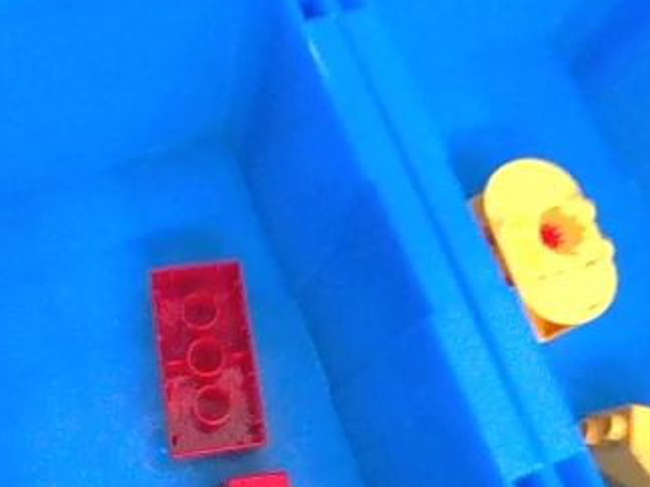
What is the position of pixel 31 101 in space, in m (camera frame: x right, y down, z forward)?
(-0.091, -0.044, 0.239)

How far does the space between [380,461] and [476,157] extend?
0.138 meters

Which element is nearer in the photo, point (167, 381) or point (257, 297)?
point (167, 381)

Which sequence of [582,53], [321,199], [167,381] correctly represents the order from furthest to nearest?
[582,53], [167,381], [321,199]

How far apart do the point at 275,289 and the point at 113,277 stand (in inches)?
2.37

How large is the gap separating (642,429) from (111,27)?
0.214 meters

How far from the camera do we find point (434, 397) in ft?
0.654

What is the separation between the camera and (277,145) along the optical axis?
0.846 feet

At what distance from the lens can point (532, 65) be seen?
1.146ft

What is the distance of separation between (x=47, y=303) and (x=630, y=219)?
0.769 feet

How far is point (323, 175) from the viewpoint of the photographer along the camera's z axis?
22.6 cm

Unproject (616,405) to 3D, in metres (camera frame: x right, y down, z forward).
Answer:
(0.110, 0.062, 0.306)

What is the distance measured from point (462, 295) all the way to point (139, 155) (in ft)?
0.518

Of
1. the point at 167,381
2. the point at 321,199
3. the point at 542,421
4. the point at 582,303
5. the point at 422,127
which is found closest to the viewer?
the point at 542,421

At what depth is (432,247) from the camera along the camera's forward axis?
19.3 cm

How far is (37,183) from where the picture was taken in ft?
0.941

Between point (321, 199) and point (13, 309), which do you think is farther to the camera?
point (13, 309)

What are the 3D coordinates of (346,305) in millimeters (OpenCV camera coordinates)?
(6, 19, 242)

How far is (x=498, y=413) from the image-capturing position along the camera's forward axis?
0.596 feet

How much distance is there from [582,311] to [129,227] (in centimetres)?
16.6

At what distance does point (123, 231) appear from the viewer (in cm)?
29.0

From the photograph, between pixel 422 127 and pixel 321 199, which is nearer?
pixel 422 127

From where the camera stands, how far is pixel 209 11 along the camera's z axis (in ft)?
0.769
